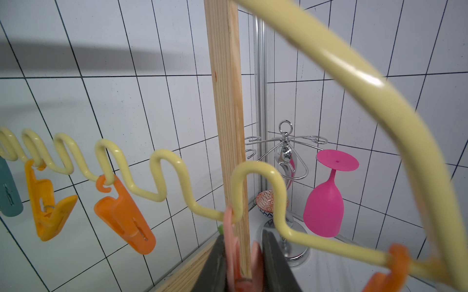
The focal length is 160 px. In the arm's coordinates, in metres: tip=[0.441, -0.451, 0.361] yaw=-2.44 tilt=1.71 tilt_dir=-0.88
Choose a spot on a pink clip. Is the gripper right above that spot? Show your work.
Pink clip: pixel (231, 240)
Where the gripper would land: (241, 239)
Error right in the image: about -0.004 m
Error up in the image: about -0.017 m
Image right, in the arm's axes = (cos(yaw), sin(yaw)) = (cos(-2.44), sin(-2.44)) = (-0.764, -0.645)
Image up, in the arm's axes = (-sin(yaw), cos(yaw)) = (0.645, -0.764)
Move = error right * image right + error up * image up = -0.004 * (-0.764, -0.645) + (-0.017) * (0.645, -0.764) = (-0.008, 0.016) m
Goal = tip + move = (0.441, -0.451) + (-0.008, 0.016) = (0.433, -0.435) m
Distance to move = sqrt((-0.008)^2 + 0.016^2) = 0.018 m
Lined up (within 0.02 m)? 0.018 < 0.02, so yes
